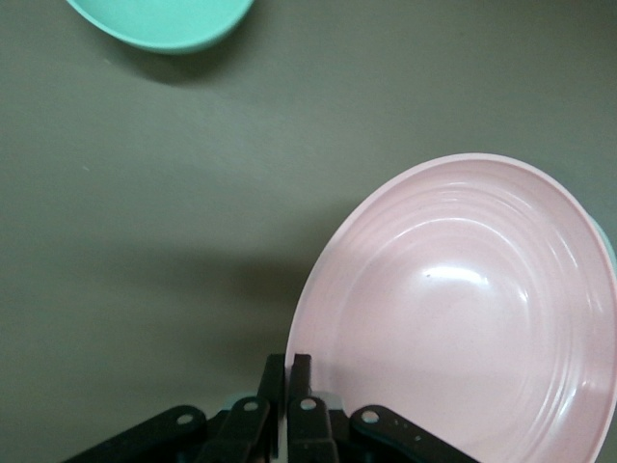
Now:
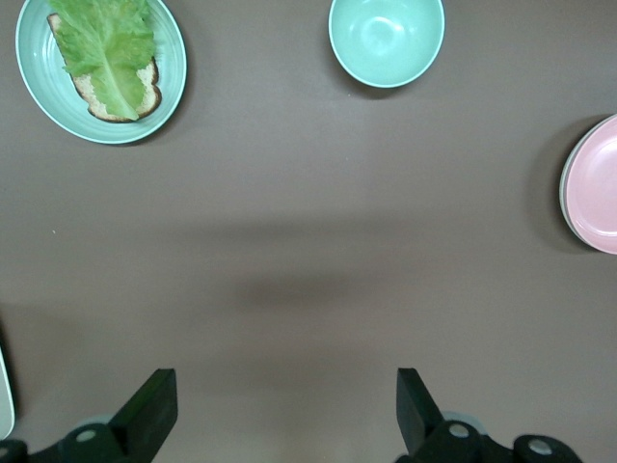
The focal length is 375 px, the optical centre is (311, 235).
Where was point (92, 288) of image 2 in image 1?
out of view
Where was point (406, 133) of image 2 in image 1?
[198, 151]
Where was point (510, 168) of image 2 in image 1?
hidden
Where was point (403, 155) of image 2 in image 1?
[187, 186]
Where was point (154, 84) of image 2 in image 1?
out of view
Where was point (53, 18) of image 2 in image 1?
out of view
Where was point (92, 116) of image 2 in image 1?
out of view
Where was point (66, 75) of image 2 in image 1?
out of view
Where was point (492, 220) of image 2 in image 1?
hidden
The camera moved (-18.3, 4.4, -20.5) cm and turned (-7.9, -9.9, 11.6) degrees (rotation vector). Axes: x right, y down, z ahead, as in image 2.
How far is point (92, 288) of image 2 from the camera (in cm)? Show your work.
In image 1: out of view, so can't triangulate
Depth ≈ 53.5 cm
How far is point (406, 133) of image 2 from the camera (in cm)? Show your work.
In image 1: (198, 151)
Lens distortion: small
Without the rotation = (198, 151) rotated by (7.9, 9.9, -11.6) degrees = (243, 118)
Parallax in x = 243 - 406 = -163 px
Pixels from centre = 243 - 311 = -68 px
Depth = (focal length * move right - pixels from centre * move ahead) / parallax = (375 * (-18.3) - (-68) * (-20.5)) / (-163) = (-6862.5 - 1394) / (-163) = -8256.5 / (-163) = 50.7 cm
